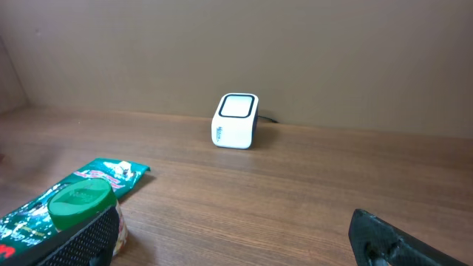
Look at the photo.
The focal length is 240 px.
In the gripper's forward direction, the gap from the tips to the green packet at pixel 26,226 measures 16.6 cm.
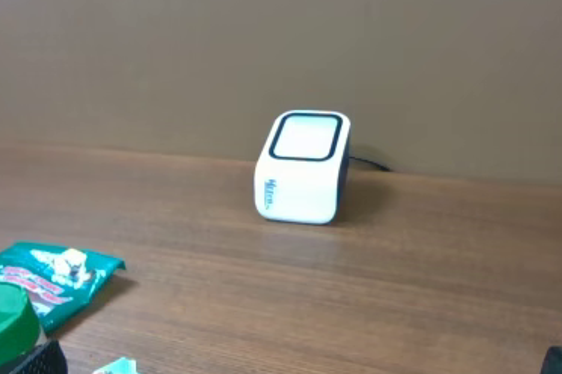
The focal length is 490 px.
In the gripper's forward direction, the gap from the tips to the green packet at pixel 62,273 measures 28.3 cm.
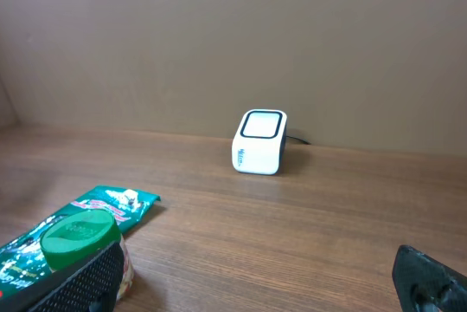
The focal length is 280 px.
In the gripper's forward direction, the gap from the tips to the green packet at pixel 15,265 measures 16.6 cm.
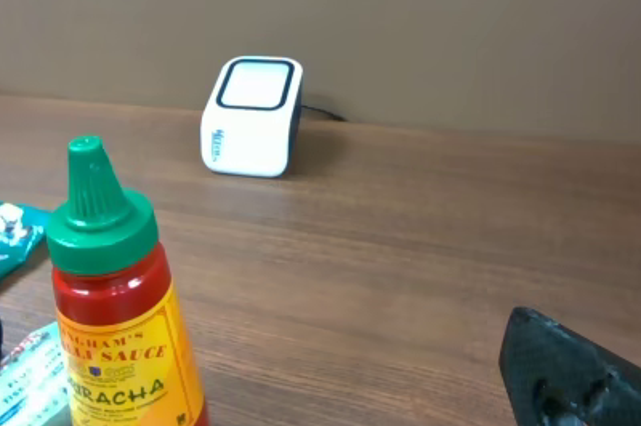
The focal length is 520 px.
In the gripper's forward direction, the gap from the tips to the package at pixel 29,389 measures 11.2 cm.
